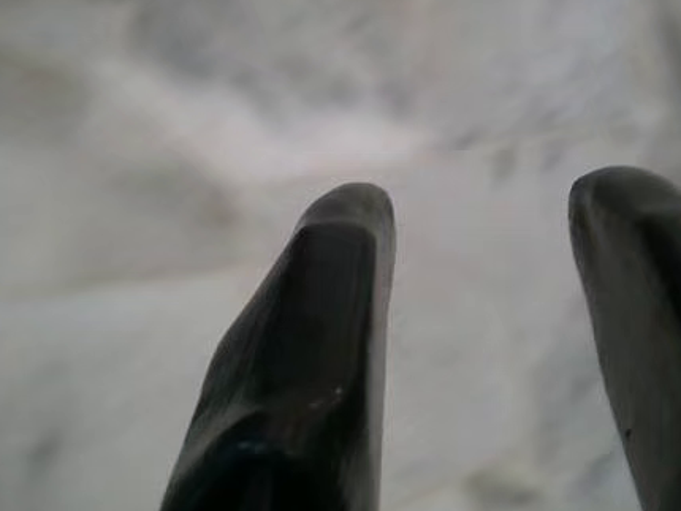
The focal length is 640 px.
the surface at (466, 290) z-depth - 79.4 centimeters.
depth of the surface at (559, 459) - 83.9 centimeters.
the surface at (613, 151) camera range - 84.8 centimeters.
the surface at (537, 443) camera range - 83.0 centimeters.
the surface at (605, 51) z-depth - 84.7 centimeters.
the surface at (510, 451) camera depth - 82.0 centimeters.
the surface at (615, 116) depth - 85.0 centimeters.
